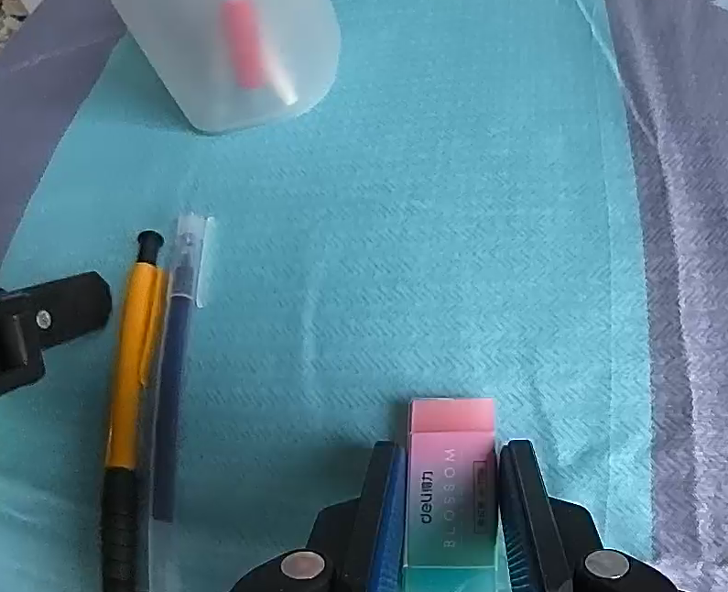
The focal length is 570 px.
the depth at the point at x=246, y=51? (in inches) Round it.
7
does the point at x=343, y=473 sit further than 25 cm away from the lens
Nope
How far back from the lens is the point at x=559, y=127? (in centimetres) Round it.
17
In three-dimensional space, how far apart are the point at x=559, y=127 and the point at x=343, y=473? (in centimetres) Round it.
12
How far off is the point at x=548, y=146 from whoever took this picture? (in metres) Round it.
0.17
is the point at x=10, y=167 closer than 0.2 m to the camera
Nope
